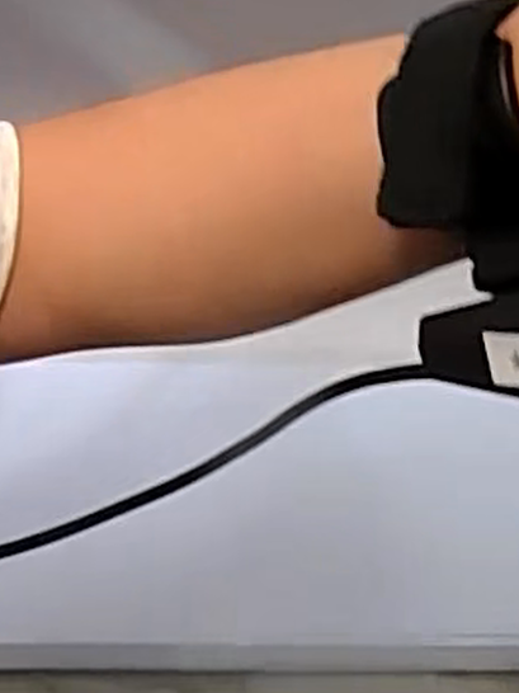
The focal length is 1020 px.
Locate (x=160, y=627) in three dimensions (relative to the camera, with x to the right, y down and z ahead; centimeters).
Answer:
(-9.8, 28.1, 107.5)

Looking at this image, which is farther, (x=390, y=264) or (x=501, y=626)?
(x=501, y=626)

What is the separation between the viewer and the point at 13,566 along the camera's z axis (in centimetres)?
108.8

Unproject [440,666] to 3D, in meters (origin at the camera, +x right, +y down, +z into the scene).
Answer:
(0.193, 0.337, 1.111)

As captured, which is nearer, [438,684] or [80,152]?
[80,152]

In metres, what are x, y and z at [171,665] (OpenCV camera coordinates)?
(-0.087, 0.322, 1.086)

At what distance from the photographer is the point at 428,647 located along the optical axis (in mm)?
1076

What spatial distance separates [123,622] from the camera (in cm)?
107.9

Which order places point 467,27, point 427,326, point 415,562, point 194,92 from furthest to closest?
point 415,562
point 194,92
point 427,326
point 467,27

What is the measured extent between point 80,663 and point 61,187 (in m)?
0.875

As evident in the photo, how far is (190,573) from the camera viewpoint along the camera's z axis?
42.40 inches

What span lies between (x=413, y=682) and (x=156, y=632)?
0.292 m

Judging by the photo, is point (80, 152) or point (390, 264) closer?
point (390, 264)

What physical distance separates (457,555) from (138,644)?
13.15 inches

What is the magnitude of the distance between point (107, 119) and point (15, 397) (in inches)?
38.93

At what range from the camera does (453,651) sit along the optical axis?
42.45 inches

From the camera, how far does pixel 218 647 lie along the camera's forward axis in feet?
3.513

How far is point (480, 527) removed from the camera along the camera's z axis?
102.7 cm

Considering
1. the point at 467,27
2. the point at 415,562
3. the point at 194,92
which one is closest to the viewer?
the point at 467,27

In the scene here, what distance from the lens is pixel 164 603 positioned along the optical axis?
1078mm

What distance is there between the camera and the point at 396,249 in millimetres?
247

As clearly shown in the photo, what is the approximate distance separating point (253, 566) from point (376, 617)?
0.134m

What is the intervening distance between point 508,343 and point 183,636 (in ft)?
2.977
